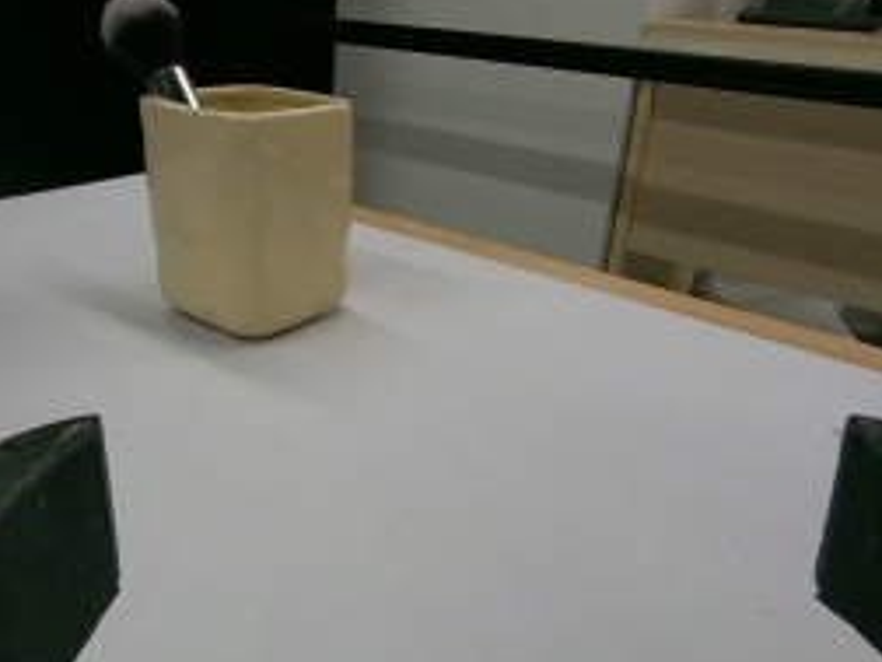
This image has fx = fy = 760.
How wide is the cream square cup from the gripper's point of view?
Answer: Roughly 97 mm.
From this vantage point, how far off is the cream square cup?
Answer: Roughly 337 mm.
